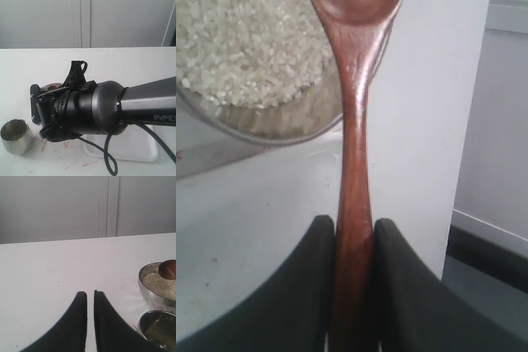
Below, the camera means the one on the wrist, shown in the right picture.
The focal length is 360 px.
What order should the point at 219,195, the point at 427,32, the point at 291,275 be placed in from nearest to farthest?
the point at 291,275 → the point at 219,195 → the point at 427,32

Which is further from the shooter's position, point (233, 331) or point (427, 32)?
point (427, 32)

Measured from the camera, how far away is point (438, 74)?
1.400 ft

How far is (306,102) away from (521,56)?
833 millimetres

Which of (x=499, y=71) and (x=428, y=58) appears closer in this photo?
(x=428, y=58)

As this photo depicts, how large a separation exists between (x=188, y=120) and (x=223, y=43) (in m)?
0.06

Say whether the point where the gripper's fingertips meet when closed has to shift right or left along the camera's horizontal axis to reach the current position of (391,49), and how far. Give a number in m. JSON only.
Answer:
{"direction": "right", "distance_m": 0.035}

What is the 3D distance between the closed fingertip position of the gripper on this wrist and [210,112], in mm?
93

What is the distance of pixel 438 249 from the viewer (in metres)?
0.60

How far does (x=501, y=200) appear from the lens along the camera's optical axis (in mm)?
1040

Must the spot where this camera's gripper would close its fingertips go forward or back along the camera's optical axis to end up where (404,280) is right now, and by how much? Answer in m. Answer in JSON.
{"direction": "back", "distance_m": 0.040}

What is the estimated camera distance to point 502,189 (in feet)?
3.37

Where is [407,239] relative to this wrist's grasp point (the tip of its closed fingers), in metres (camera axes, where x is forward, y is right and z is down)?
(0.361, 0.074, 0.057)

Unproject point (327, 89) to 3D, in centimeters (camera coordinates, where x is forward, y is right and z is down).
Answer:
(20.3, -1.4, -4.9)

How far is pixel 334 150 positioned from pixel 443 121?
0.755 feet

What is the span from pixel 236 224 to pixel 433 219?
366mm

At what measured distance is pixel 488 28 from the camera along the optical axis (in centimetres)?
89.1

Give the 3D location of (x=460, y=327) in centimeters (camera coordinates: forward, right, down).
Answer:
(6.4, 1.9, 2.6)

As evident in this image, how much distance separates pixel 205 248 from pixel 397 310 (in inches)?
7.08

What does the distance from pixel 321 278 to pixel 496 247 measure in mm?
1127

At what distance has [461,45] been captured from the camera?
46.1 centimetres

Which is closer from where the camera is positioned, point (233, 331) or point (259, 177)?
point (233, 331)

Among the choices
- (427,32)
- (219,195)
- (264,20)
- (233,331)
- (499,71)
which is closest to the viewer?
(233,331)

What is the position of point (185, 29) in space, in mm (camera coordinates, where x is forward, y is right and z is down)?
(141, -65, -57)

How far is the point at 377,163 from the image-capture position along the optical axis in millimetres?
364

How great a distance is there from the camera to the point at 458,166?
57.2 cm

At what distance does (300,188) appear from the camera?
0.28 metres
